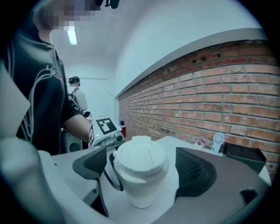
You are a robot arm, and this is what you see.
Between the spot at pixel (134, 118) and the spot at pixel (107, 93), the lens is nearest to the spot at pixel (134, 118).
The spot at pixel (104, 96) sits 2.1 meters from the camera.
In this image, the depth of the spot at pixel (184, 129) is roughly 0.5 meters.
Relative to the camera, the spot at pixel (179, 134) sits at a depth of 0.5 meters.
